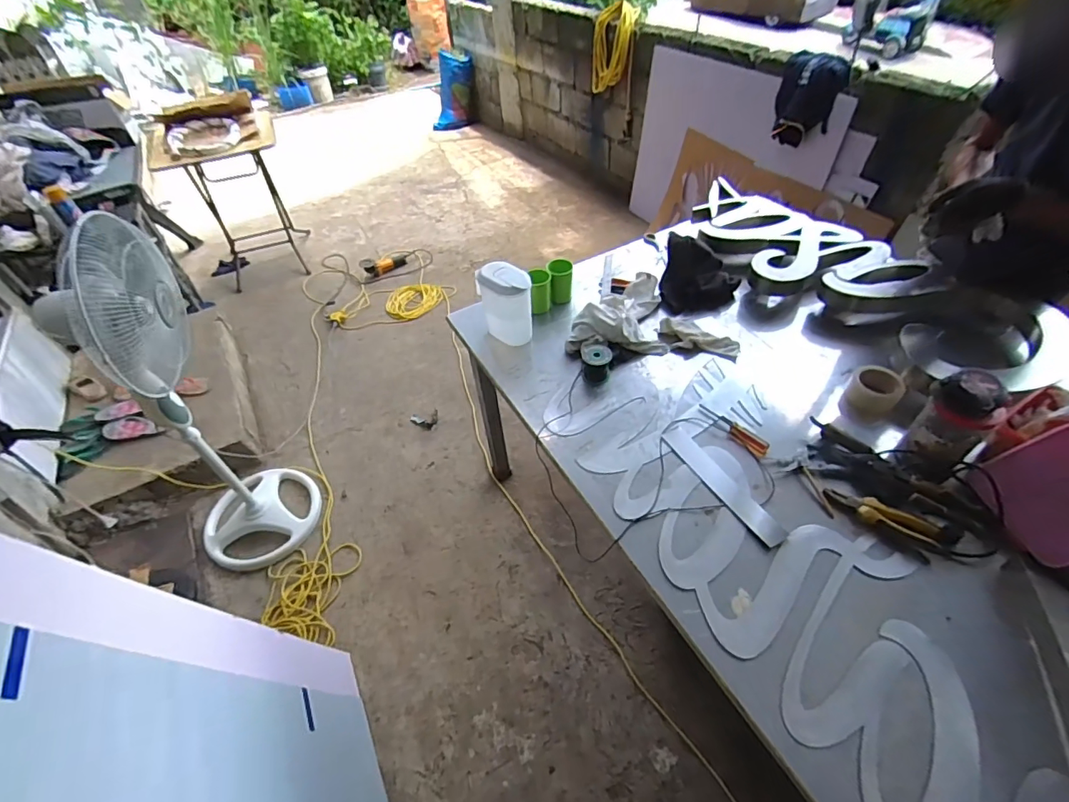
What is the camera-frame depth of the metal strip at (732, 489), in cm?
98.1
